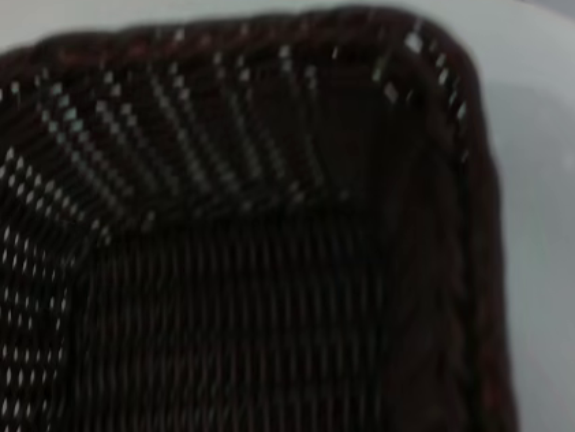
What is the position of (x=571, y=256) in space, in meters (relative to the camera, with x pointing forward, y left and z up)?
(0.409, -0.140, -0.020)

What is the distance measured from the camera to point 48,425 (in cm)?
42.9

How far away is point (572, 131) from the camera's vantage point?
434mm

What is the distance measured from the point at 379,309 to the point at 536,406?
0.09 m

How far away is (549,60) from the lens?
0.45 metres

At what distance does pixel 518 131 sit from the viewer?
0.44 m

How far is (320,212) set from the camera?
43.8cm

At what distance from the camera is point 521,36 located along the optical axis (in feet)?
1.52

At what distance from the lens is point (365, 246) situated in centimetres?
42.2

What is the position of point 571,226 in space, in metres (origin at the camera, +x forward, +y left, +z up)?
(0.415, -0.141, -0.005)

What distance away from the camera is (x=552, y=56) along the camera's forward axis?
0.45 metres

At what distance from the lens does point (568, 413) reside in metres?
0.38

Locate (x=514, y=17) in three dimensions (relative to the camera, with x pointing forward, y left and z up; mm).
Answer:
(468, -126, 110)
